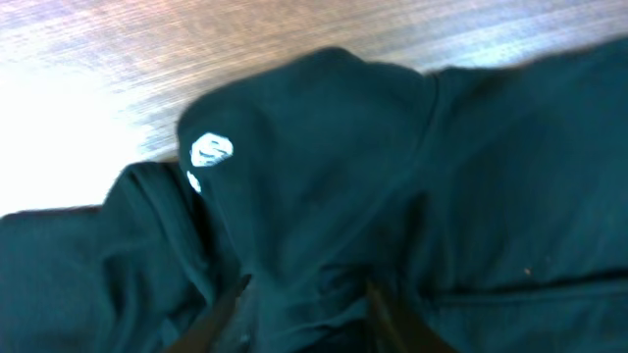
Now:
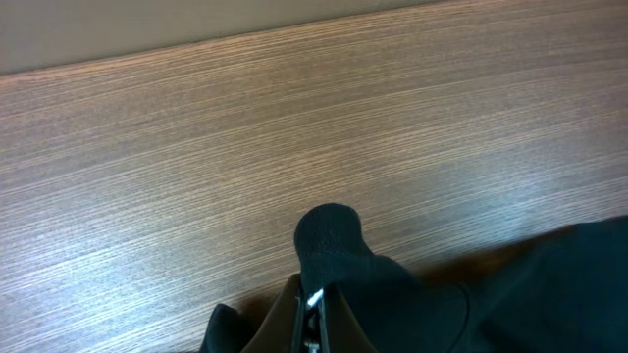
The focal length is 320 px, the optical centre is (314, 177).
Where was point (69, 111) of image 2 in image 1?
out of view
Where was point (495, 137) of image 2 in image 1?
out of view
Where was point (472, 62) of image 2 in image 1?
out of view
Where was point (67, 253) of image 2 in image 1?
out of view
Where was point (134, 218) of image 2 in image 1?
out of view
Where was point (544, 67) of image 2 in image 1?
out of view
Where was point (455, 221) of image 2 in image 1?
[451, 37]
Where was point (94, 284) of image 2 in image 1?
out of view
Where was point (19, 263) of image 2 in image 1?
out of view
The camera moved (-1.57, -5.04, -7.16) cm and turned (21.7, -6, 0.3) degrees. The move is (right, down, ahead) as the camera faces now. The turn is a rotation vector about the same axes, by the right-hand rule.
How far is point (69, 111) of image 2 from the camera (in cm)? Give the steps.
In image 1: out of view, so can't triangulate
Depth ≈ 28.2 cm
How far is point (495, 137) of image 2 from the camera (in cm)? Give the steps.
In image 1: out of view, so can't triangulate
Depth ≈ 31.2 cm
